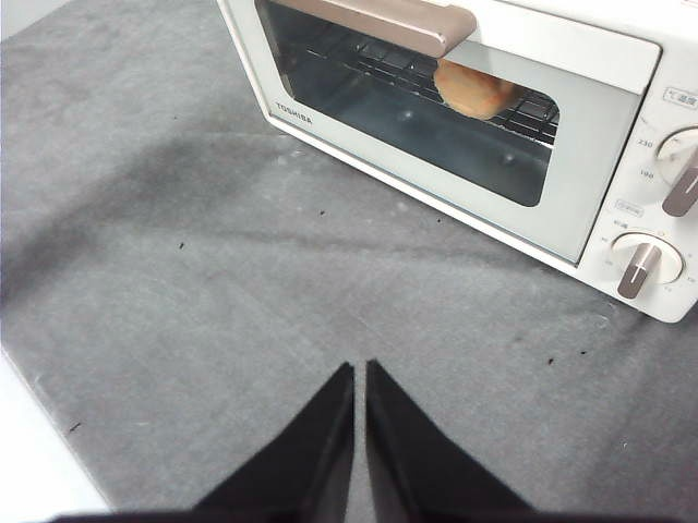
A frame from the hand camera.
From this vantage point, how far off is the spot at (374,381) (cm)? roughly 10.9 cm
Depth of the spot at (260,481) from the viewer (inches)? roughly 2.9 in
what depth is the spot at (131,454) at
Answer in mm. roughly 336 mm
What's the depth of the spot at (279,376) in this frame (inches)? roughly 13.8 in
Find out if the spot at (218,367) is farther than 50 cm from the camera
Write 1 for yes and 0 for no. 0
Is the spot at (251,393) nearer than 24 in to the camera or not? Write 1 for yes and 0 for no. 1
